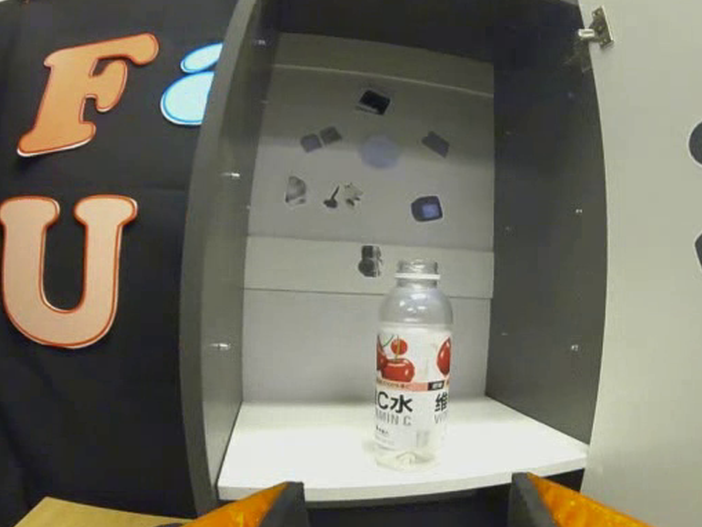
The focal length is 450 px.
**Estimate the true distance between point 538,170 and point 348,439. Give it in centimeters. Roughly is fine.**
44 centimeters

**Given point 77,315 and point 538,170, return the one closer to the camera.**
point 538,170

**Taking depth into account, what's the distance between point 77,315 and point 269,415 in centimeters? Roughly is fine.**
44 centimeters

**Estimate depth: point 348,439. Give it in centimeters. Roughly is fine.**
42 centimeters

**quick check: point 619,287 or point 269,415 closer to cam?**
point 619,287

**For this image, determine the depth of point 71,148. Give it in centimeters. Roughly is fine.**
70 centimeters

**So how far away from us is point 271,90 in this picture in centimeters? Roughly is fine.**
61 centimeters

